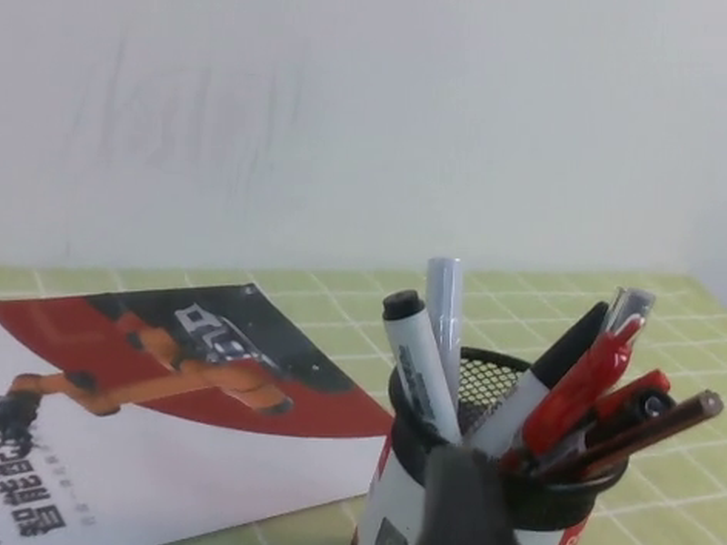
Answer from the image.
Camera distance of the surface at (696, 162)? Its depth is about 0.821 meters.
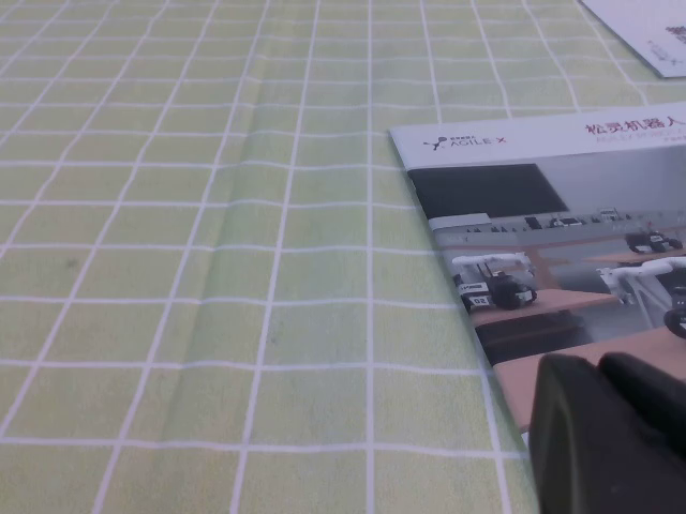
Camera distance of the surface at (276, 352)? Its depth is about 0.284 meters.
